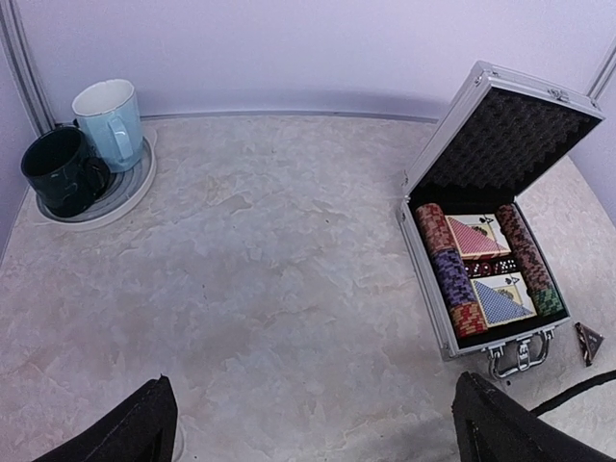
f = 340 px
- pixel x=160, y=239 camera distance: 38.0 cm.
- pixel x=148, y=41 depth value: 42.0 cm.
- camera range to pixel x=317, y=147: 51.1 cm.
- pixel x=355, y=213 depth (from camera): 44.3 cm.
- camera depth of pixel x=187, y=145: 47.7 cm.
- pixel x=179, y=290 distance to camera: 34.7 cm.
